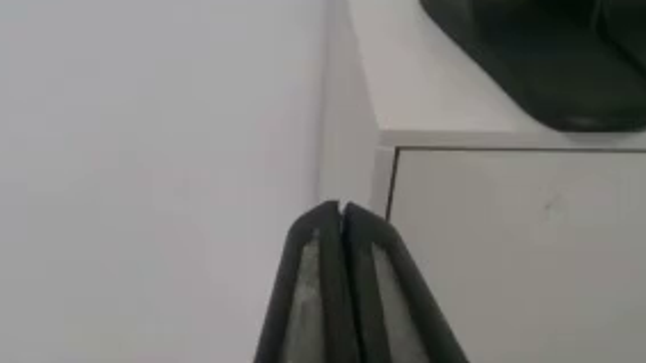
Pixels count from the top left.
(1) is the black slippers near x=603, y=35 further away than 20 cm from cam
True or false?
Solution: true
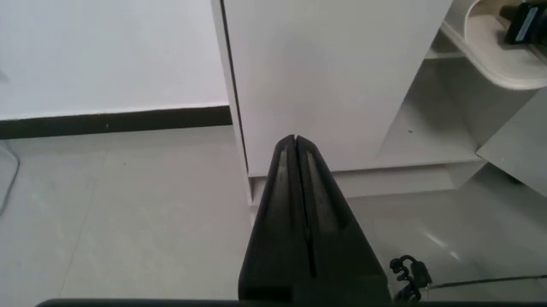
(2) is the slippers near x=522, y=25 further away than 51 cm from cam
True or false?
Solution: false
